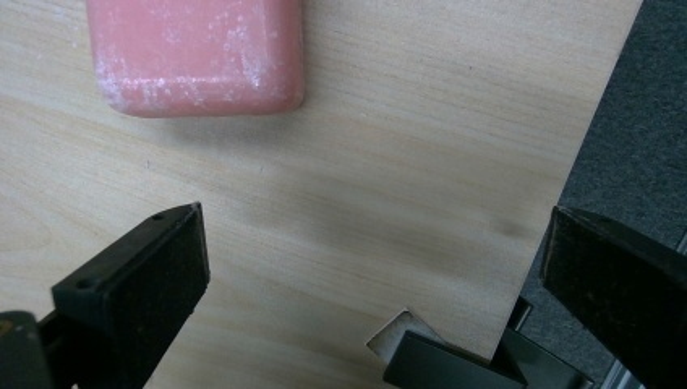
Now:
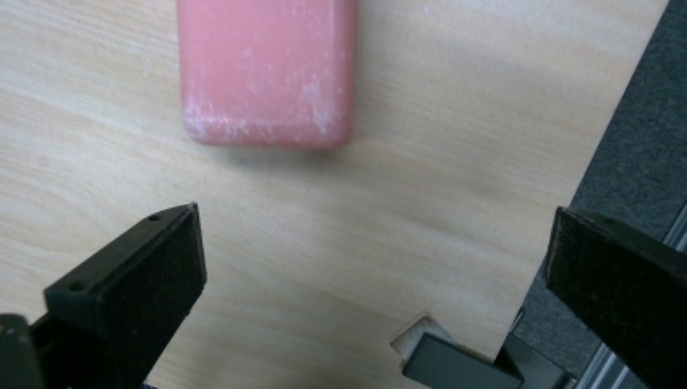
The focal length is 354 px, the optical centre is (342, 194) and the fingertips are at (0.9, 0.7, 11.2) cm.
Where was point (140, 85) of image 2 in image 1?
[70, 57]
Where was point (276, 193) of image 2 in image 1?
[227, 174]
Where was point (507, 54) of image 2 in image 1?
out of view
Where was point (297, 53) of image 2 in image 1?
out of view
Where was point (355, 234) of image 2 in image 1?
[319, 217]
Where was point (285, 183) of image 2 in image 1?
[238, 162]
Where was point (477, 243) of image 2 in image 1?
[462, 223]
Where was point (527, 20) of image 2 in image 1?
out of view
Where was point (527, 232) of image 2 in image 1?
[521, 206]
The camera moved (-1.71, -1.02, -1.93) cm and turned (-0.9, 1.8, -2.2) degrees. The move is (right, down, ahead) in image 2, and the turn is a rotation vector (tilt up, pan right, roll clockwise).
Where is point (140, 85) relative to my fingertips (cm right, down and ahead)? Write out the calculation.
Match in image 1: (70, 57)
Lens distortion: small
With the camera's turn undone = (70, 57) rotated by (0.9, -1.8, 2.2) degrees = (56, 36)
Shift in x = 56 - 140 = -84 px
Pixels from centre = 56 - 342 = -286 px
Depth = (focal length * move right - pixels from centre * move ahead) / shift = (354 * (-1.71) - (-286) * (-1.93)) / (-84) = (-605.34 - 551.98) / (-84) = -1157.32 / (-84) = 13.8 cm
Right of the camera = (x - centre x) * depth / focal length = (140 - 342) * 13.8 / 354 = -7.9 cm
Down from the camera = (y - centre y) * depth / focal length = (85 - 194) * 13.8 / 354 = -4.2 cm
From the fingertips = (right, down, depth) - fingertips = (-7.9, -4.2, 13.8) - (0.9, 0.7, 11.2) = (-8.8, -4.9, 2.6) cm
Between the fingers? no
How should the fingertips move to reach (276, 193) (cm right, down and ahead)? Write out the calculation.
Match in image 1: (227, 174)
Lens distortion: small
With the camera's turn undone = (227, 174) rotated by (0.9, -1.8, 2.2) degrees = (215, 164)
Shift in x = 215 - 276 = -61 px
Pixels from centre = 215 - 342 = -127 px
Depth = (focal length * move right - pixels from centre * move ahead) / shift = (354 * (-1.71) - (-127) * (-1.93)) / (-61) = (-605.34 - 245.11) / (-61) = -850.45 / (-61) = 13.9 cm
Right of the camera = (x - centre x) * depth / focal length = (276 - 342) * 13.9 / 354 = -2.6 cm
Down from the camera = (y - centre y) * depth / focal length = (193 - 194) * 13.9 / 354 = 0.0 cm
From the fingertips = (right, down, depth) - fingertips = (-2.6, 0.0, 13.9) - (0.9, 0.7, 11.2) = (-3.5, -0.7, 2.7) cm
Between the fingers? no
